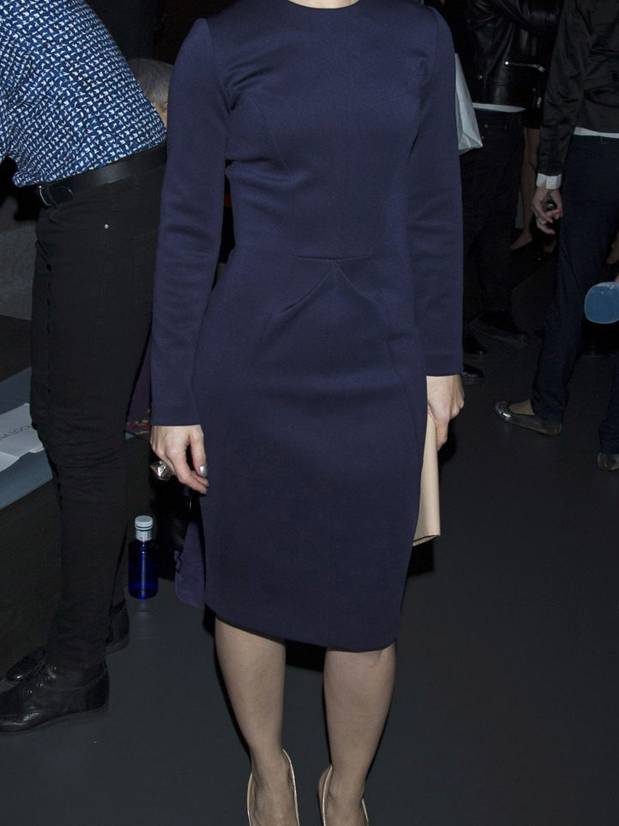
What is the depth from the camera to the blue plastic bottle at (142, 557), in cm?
256.8
